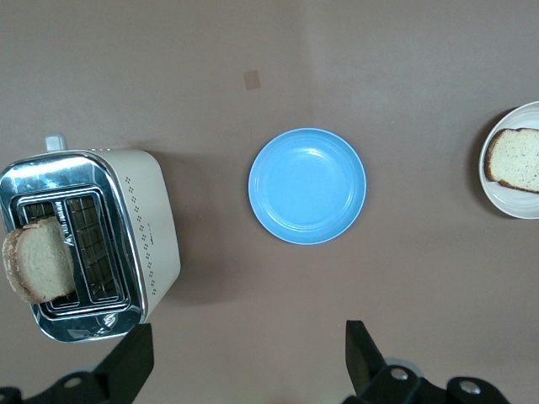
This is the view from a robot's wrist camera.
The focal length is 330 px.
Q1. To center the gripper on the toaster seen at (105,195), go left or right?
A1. left

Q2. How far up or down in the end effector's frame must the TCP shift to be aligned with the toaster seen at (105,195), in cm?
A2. up: 5.4 centimeters

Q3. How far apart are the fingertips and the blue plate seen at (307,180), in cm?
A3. about 42.1 centimeters

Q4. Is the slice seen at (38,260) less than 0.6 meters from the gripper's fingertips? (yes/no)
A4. yes

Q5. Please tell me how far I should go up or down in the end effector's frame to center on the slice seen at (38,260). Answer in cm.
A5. down: 2.3 centimeters

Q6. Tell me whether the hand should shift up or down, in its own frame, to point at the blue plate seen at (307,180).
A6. up

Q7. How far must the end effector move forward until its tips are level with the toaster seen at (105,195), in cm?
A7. about 23.5 centimeters

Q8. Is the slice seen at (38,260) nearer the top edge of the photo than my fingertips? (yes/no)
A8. yes

